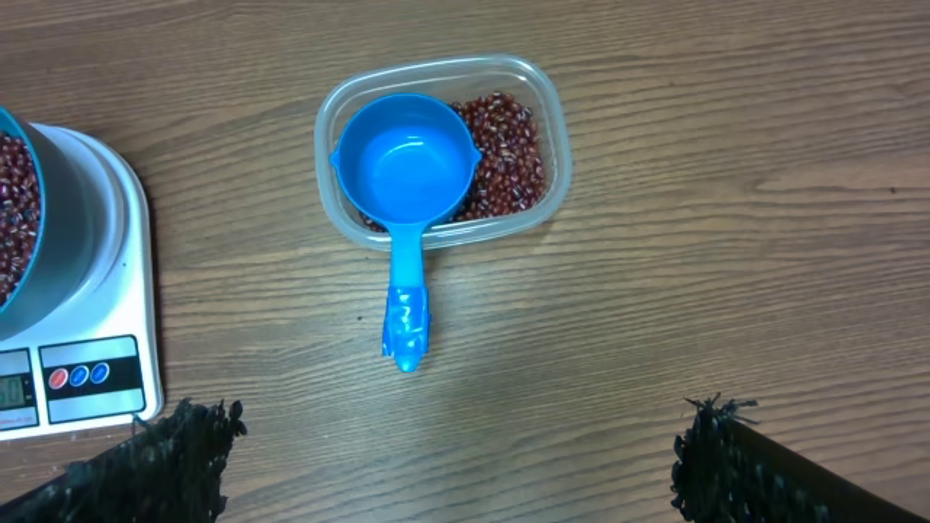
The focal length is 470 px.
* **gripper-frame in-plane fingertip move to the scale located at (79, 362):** 0.270 m to the left / 0.131 m down
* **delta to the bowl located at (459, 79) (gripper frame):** 0.003 m to the left / 0.050 m up / 0.263 m forward
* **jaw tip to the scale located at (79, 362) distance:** 0.358 m
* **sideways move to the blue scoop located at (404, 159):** 0.042 m to the left
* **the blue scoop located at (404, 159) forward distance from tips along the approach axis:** 0.263 m
